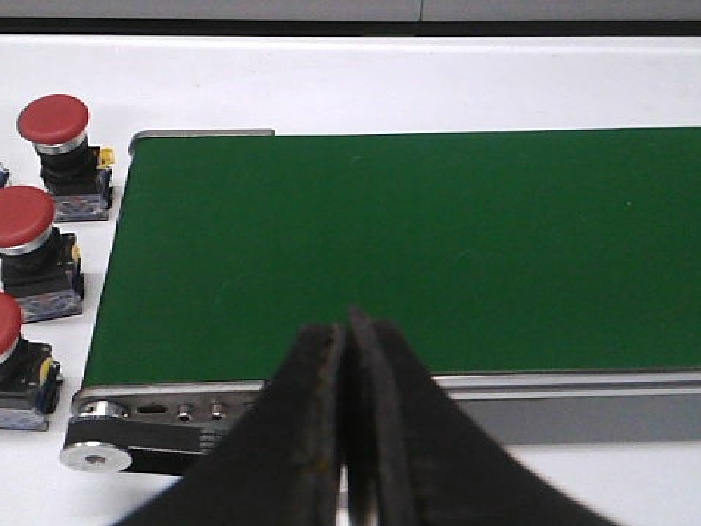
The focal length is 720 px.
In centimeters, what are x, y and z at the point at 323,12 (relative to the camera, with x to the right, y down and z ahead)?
(-2.1, -19.7, 55.4)

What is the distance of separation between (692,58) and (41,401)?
0.511 metres

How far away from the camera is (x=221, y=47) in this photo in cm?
54.9

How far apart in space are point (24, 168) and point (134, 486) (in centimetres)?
23.2

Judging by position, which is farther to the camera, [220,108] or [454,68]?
[454,68]

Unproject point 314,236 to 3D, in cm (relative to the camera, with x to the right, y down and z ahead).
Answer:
(-1.8, -1.3, 35.4)

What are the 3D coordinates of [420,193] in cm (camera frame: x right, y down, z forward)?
(3.6, -3.6, 37.3)

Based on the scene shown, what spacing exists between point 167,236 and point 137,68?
9.19 inches

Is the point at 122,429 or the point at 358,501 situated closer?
the point at 358,501

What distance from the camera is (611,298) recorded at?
335mm

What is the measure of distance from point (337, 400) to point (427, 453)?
27mm

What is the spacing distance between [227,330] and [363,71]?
285 mm

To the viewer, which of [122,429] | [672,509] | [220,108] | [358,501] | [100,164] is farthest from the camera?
[220,108]

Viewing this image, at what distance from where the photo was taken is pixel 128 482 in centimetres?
35.1

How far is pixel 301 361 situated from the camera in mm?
104

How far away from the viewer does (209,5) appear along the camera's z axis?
1.786 feet

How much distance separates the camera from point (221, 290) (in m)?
0.334

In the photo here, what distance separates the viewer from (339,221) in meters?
0.361

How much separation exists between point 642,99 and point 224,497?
528 millimetres

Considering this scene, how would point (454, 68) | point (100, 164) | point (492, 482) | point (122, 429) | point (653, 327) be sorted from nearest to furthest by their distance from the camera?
point (492, 482), point (122, 429), point (653, 327), point (100, 164), point (454, 68)

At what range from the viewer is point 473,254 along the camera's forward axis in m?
0.350

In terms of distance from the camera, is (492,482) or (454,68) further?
(454,68)

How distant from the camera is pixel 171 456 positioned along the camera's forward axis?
305mm
